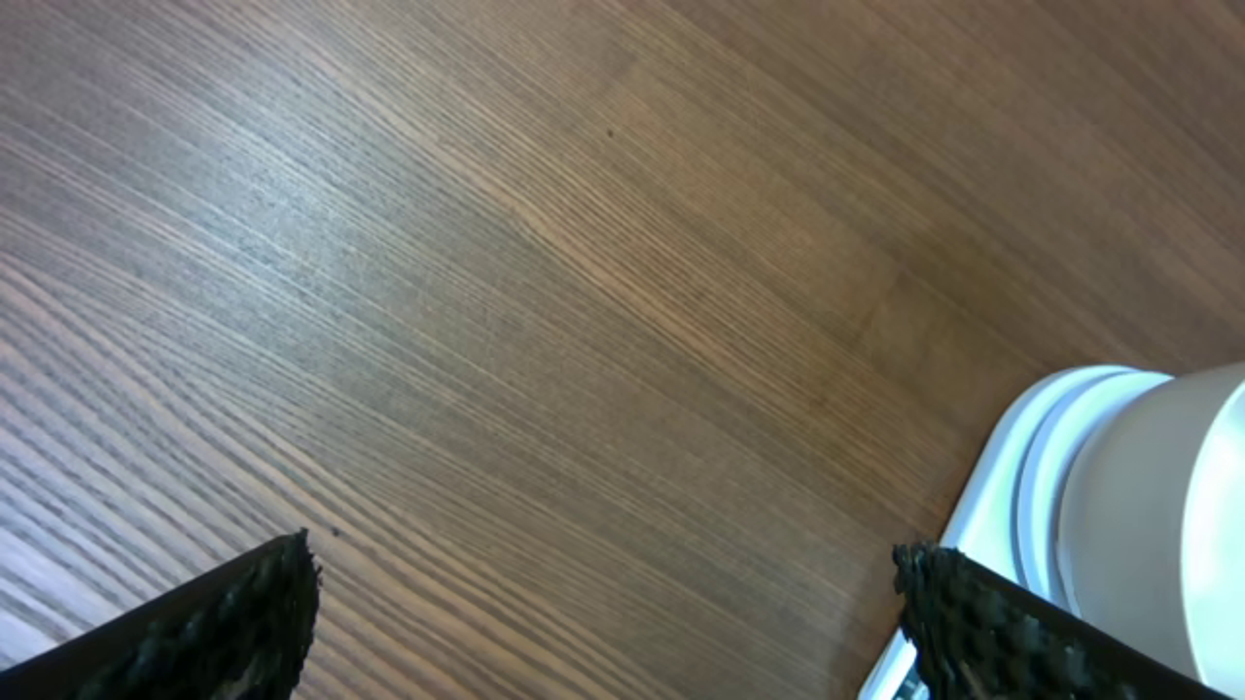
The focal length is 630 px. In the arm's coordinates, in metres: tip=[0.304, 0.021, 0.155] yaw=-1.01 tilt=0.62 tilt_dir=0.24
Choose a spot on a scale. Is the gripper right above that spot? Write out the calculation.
Scale: at (996, 529)
Going straight down, the gripper lands at: (527, 484)
Error right in the image ≈ 0.208 m
Error up in the image ≈ -0.021 m
Image right, in the arm's axes = (cos(yaw), sin(yaw)) = (cos(-1.01), sin(-1.01)) = (0.532, -0.847)
Image up, in the arm's axes = (-sin(yaw), cos(yaw)) = (0.847, 0.532)
Move = error right × image right + error up × image up = 0.208 × (0.532, -0.847) + (-0.021) × (0.847, 0.532) = (0.093, -0.187) m
New position = tip + move = (0.304, 0.021) + (0.093, -0.187) = (0.397, -0.166) m
Length of the move = √(0.093² + (-0.187)²) = 0.209 m
Lined up (within 0.02 m)? 0.209 ≥ 0.02, so no
